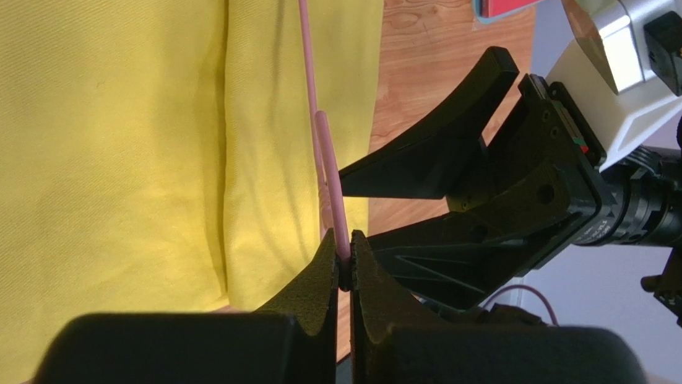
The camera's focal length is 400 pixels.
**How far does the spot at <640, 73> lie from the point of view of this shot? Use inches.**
approximately 5.6 in

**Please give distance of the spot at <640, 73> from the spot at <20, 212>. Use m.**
approximately 0.281 m

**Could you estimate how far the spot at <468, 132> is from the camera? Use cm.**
approximately 21.5 cm

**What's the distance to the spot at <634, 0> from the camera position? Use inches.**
approximately 5.0 in

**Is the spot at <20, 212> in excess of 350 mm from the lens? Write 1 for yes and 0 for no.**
0

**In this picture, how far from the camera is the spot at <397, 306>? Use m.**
approximately 0.079 m

